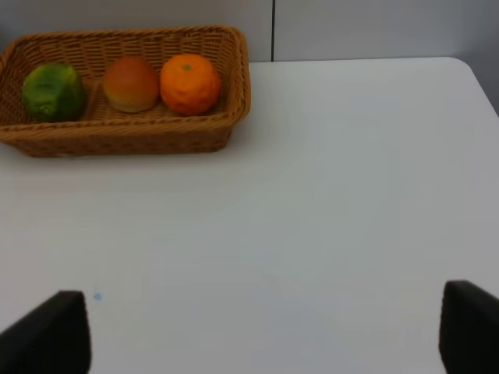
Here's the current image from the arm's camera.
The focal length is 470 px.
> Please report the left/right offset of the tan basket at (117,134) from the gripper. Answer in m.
left 0.140 m
